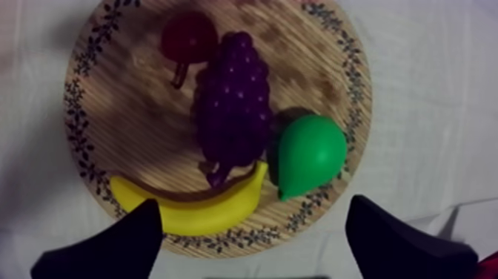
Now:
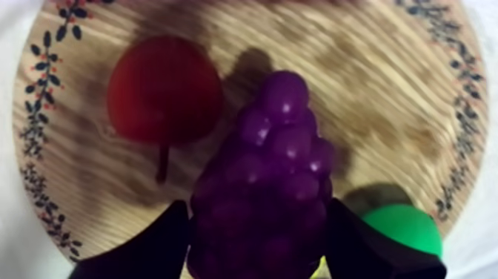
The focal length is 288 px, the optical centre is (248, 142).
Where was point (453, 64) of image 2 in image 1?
[339, 42]
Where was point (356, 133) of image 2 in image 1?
[282, 78]
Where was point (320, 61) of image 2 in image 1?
[262, 37]
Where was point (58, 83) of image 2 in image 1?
[117, 29]
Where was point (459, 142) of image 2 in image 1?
[351, 90]
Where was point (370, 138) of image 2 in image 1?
[290, 82]
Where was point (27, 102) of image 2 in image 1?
[90, 37]
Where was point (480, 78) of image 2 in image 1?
[359, 51]
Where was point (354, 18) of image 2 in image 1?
[280, 15]
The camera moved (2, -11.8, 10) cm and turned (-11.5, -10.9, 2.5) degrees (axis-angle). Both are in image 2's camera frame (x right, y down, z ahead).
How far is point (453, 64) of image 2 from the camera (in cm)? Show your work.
Same point in image 1: (339, 42)
Lens distortion: too large to triangulate
Estimated depth: about 13.1 cm
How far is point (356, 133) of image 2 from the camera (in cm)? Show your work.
Same point in image 1: (282, 78)
Lens distortion: too large to triangulate
Estimated depth: about 15.7 cm
